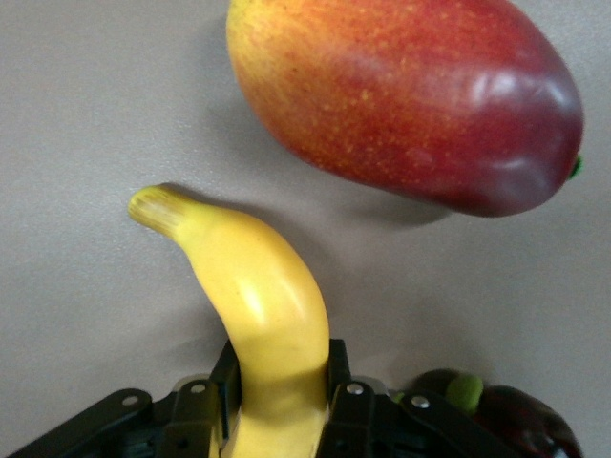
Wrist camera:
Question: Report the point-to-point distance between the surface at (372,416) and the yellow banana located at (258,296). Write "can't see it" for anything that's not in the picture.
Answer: 52 mm.

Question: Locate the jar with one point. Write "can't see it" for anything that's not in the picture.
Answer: can't see it

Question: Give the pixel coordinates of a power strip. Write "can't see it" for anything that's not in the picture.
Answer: can't see it

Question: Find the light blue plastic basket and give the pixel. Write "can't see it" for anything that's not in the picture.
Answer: can't see it

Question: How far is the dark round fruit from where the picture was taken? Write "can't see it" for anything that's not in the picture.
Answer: 142 mm.

